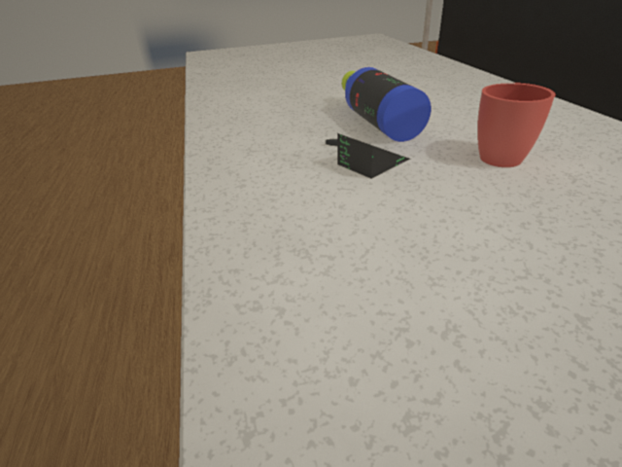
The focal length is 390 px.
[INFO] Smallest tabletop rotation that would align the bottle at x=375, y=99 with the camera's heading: 16 degrees
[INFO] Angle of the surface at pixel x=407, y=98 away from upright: 0 degrees
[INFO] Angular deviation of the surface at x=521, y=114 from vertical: 2 degrees
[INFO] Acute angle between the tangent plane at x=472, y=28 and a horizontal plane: 90 degrees
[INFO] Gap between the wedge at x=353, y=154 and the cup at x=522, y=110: 6.5 centimeters
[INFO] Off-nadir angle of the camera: 55 degrees
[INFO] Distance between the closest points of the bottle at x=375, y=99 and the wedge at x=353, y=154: 1.5 centimeters
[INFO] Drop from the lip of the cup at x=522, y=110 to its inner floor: 6.2 centimeters
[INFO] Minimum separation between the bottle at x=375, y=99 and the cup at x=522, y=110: 5.7 centimeters
